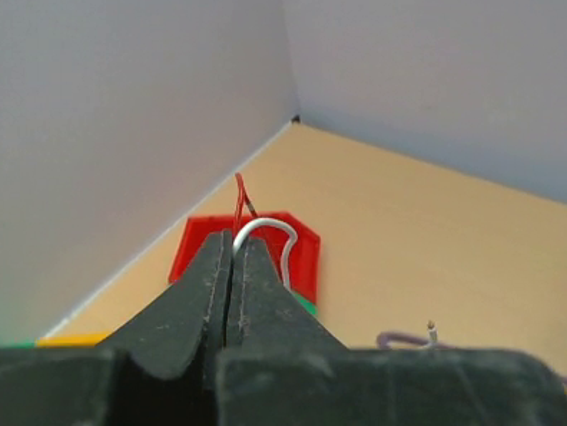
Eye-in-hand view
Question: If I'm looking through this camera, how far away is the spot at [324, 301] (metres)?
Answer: 0.739 metres

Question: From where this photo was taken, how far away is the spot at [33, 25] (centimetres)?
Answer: 59.6 centimetres

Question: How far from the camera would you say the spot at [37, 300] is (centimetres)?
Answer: 73.6 centimetres

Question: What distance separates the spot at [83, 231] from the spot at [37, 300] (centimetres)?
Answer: 10.7 centimetres

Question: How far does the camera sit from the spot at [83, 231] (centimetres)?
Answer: 75.7 centimetres

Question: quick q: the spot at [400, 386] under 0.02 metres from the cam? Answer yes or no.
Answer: No

